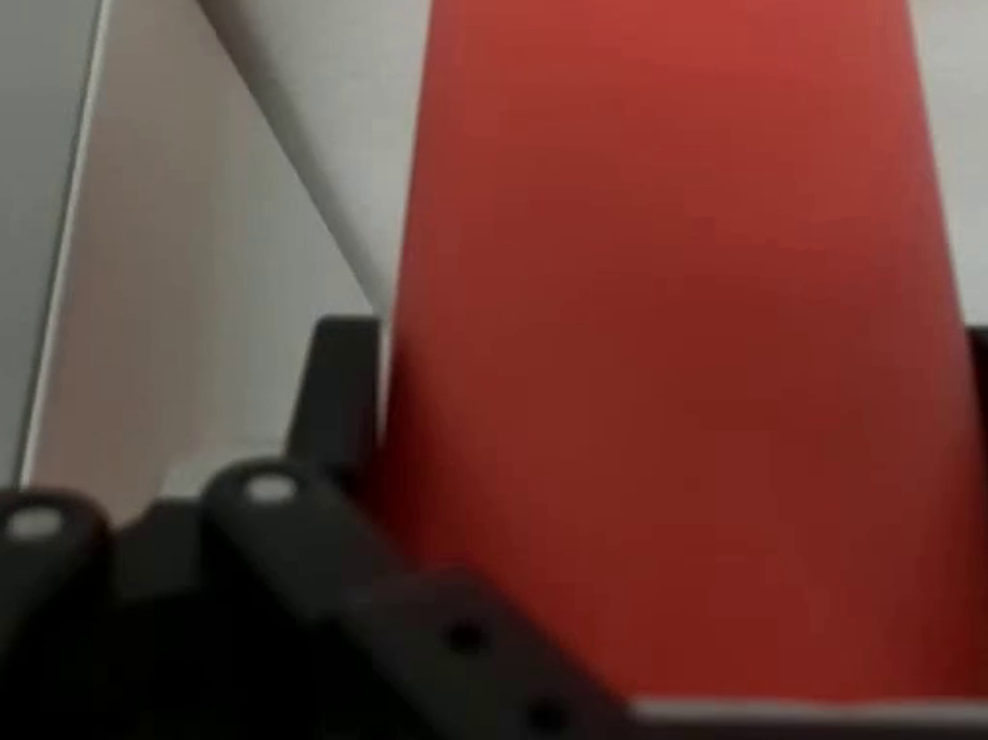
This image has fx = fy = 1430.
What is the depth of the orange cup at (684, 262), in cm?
15.7
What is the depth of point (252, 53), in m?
0.310
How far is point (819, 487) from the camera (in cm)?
13.1
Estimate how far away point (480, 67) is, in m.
0.165
